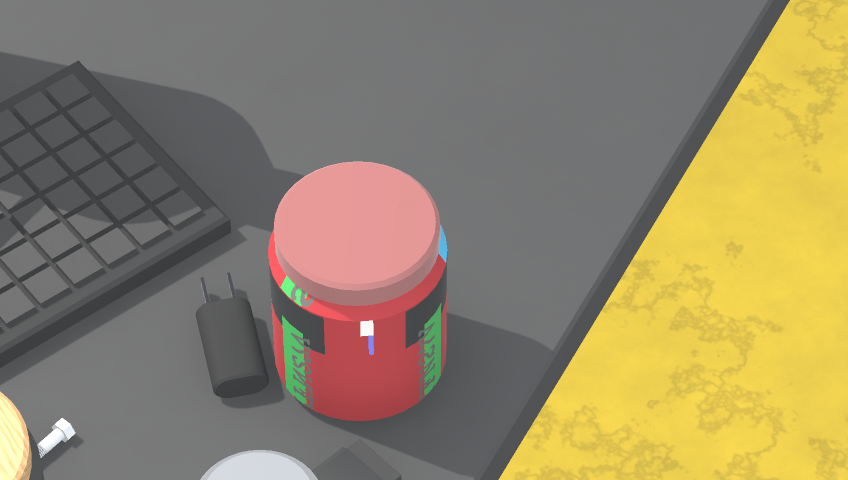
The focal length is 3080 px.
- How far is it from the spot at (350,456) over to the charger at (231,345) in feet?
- 0.3 feet
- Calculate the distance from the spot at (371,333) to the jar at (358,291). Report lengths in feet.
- 0.1 feet
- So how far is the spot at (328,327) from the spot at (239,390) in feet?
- 0.3 feet
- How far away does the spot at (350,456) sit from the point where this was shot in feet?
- 4.6 feet
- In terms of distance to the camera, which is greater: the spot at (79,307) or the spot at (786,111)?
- the spot at (786,111)
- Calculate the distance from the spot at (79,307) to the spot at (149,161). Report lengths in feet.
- 0.3 feet
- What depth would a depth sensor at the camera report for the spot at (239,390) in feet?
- 4.6 feet
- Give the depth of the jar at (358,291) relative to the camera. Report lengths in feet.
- 4.4 feet
